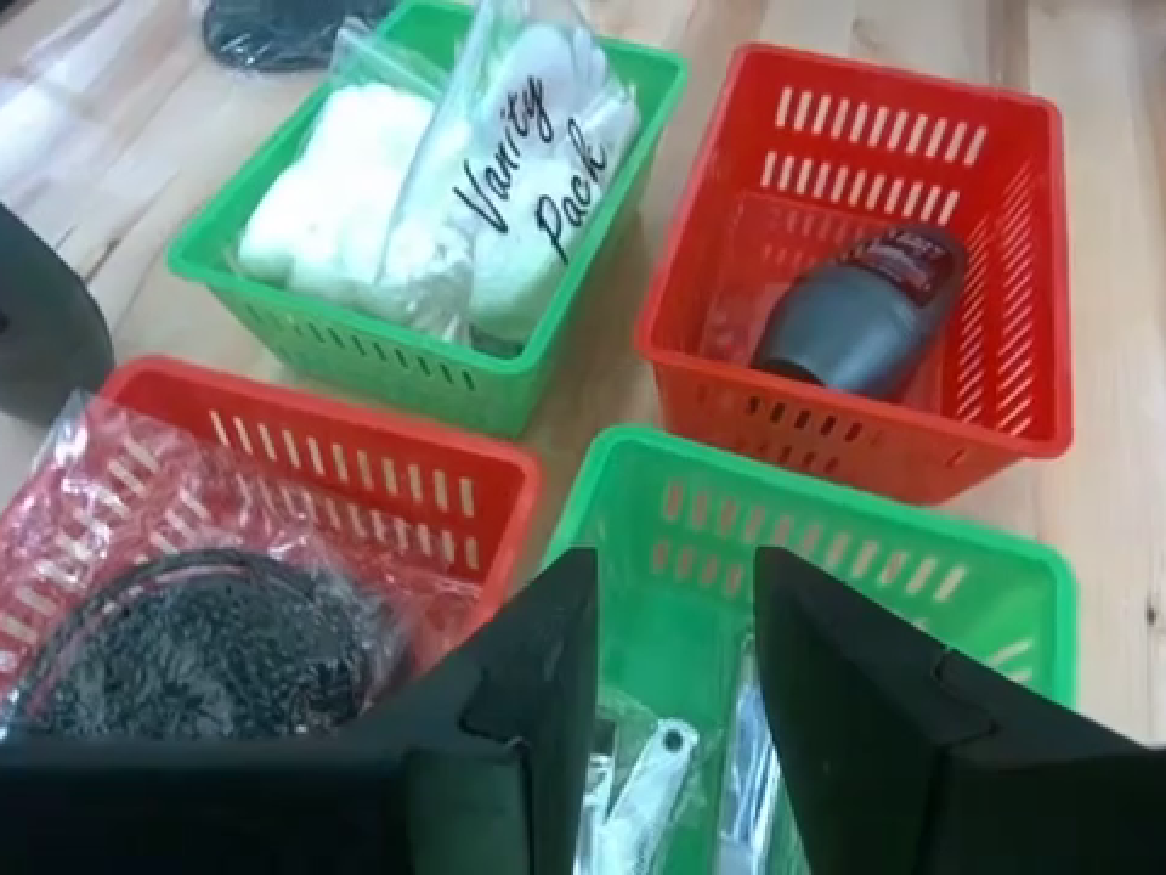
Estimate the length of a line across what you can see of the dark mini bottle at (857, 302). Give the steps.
Physical size: about 4.7 cm
Opposite edges: (796, 278), (939, 335)
Size in the image = sqrt((939 - 796)^2 + (335 - 278)^2) = 154 px
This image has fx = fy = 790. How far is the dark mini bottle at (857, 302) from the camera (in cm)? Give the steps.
Depth = focal length * physical size / size in the image = 790 * 4.7 / 154 = 24.1 cm
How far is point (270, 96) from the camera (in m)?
0.353
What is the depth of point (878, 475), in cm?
22.9
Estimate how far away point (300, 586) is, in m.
0.198
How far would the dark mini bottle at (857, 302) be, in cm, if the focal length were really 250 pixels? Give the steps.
Depth = focal length * physical size / size in the image = 250 * 4.7 / 154 = 7.6 cm
